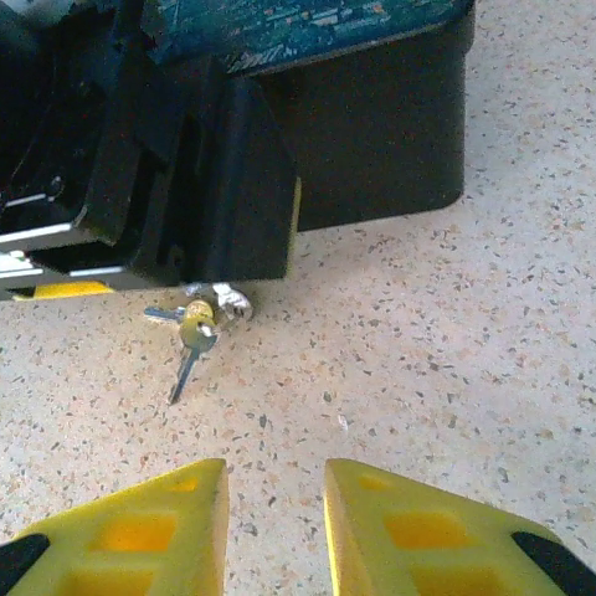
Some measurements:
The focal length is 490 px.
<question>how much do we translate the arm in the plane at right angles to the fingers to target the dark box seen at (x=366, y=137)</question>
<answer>Right 3.1 cm, up 5.0 cm</answer>
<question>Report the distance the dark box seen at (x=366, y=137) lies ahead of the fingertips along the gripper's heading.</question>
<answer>Roughly 10.2 cm</answer>
